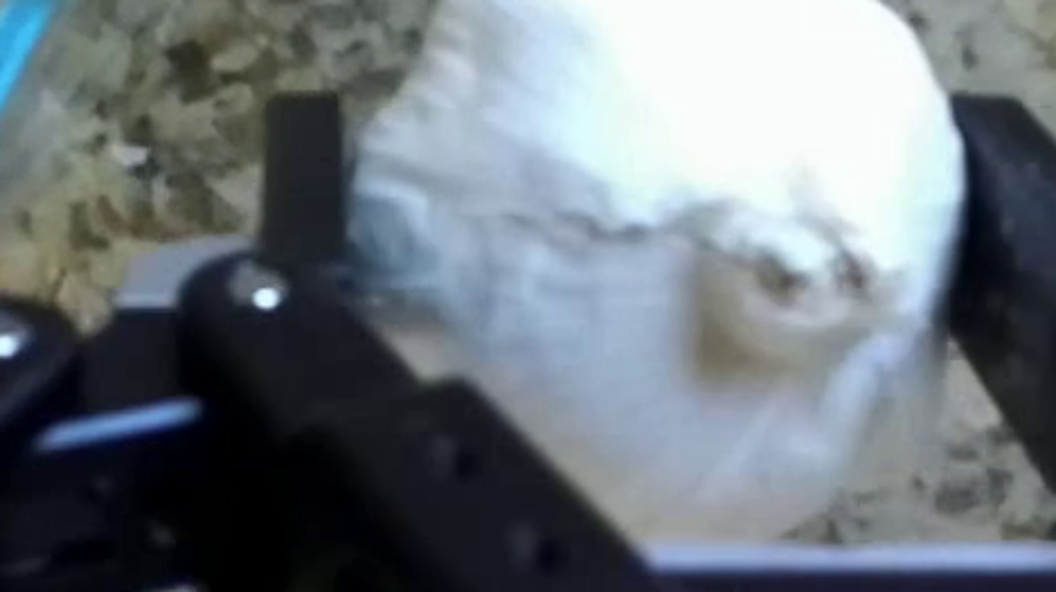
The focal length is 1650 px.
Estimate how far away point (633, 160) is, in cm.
13.4
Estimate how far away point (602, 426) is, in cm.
14.0
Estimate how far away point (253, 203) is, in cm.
24.6
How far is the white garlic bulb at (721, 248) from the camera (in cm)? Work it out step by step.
Real span ≈ 5.3 cm
Edges: (414, 64), (936, 377)
Span in pixels = sqrt((936 - 414)^2 + (377 - 64)^2) = 609 px
Depth = focal length * real span / span in pixels = 1650 * 5.3 / 609 = 14.4 cm
